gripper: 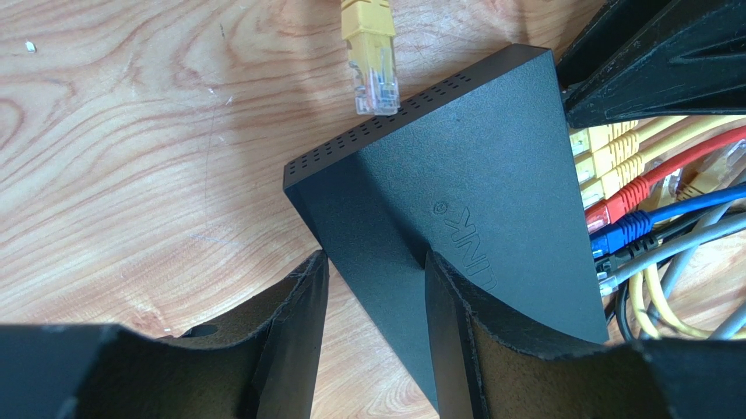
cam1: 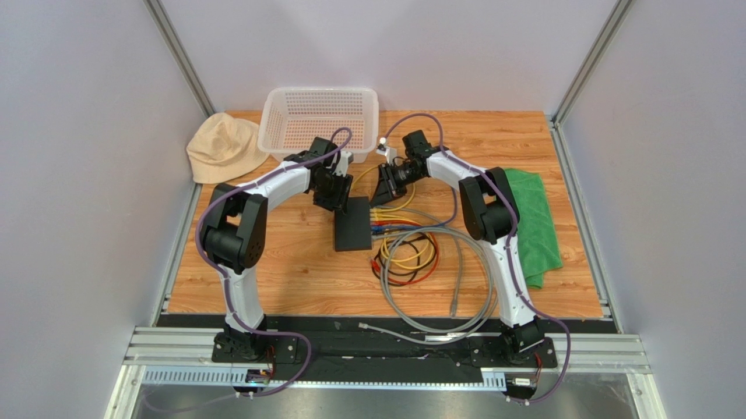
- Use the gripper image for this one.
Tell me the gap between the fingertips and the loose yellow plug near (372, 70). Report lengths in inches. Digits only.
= 2.9
